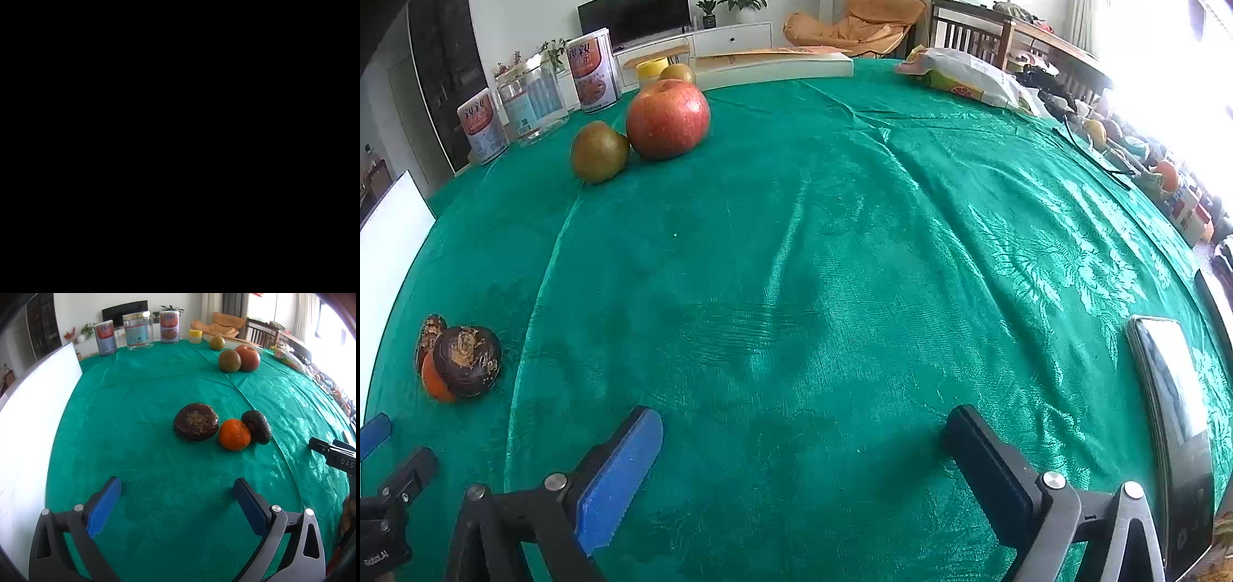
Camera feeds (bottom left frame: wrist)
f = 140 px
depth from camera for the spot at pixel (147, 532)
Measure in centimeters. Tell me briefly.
The distance from the camera to the spot at pixel (147, 532) is 8.9 centimeters.

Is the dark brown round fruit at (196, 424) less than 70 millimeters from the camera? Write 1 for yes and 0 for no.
0

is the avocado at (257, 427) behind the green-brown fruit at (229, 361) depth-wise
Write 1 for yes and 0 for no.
0

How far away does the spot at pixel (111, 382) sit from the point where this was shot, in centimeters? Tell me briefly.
The spot at pixel (111, 382) sits 22.2 centimeters from the camera.

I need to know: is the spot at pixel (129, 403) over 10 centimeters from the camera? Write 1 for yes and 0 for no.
1

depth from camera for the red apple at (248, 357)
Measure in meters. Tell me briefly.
The distance between the lens and the red apple at (248, 357) is 0.221 meters.

